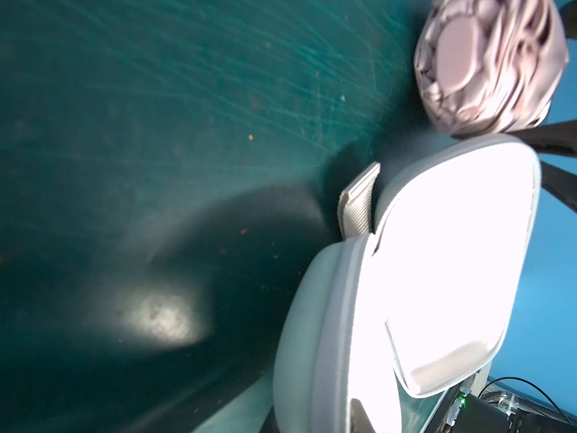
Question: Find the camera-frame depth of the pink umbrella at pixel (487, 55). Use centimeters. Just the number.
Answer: 10.0

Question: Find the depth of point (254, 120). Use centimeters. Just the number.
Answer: 7.8

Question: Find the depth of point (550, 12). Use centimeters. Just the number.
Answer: 9.8

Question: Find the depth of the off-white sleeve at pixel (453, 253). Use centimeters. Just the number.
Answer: 13.7

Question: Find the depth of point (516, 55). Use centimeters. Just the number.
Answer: 10.1

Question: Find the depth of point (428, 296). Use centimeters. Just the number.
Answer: 15.0

